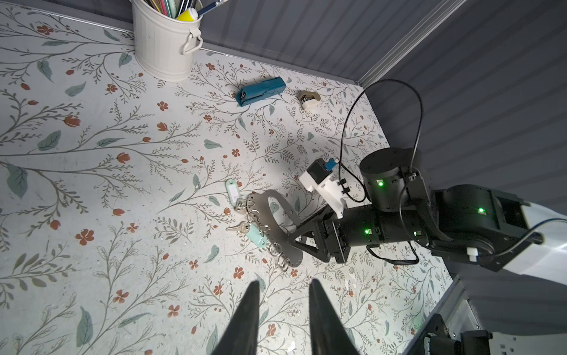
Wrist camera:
Query: Looking at this photo, what's the depth of point (408, 89)?
[A] 0.716 m
[B] 5.711 m
[C] 1.431 m
[D] 2.858 m
Result: [A]
Query: Looking at this photo, what's the depth of point (468, 254)?
[A] 0.218 m
[B] 0.366 m
Result: [A]
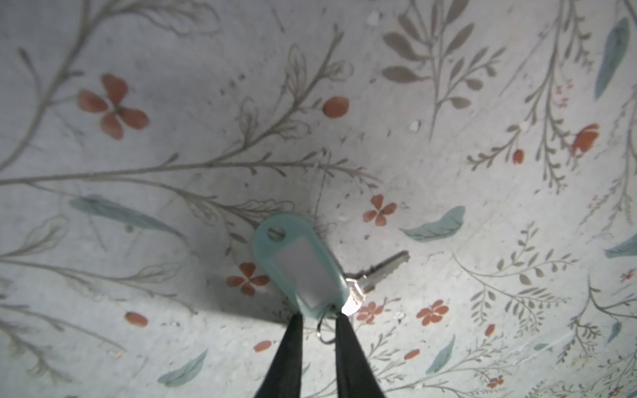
Query: Looking at this photo, what's the depth of point (566, 108)?
[A] 0.313 m
[B] 0.161 m
[C] 0.083 m
[D] 0.043 m
Result: [C]
Query: Looking at this photo, what's the depth of point (340, 343)?
[A] 0.077 m
[B] 0.036 m
[C] 0.164 m
[D] 0.350 m
Result: [A]
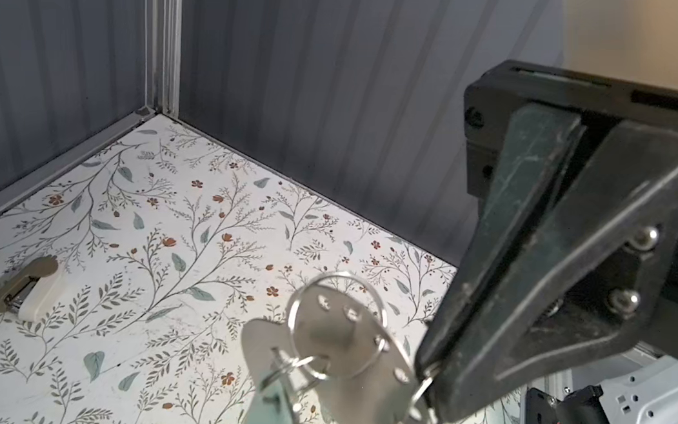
Query: Looking at this photo, what's the depth of point (184, 59)?
[A] 0.518 m
[B] 0.792 m
Result: [B]
Query: Looking at this photo, what's the depth of point (245, 2)?
[A] 0.691 m
[B] 1.263 m
[C] 2.311 m
Result: [A]
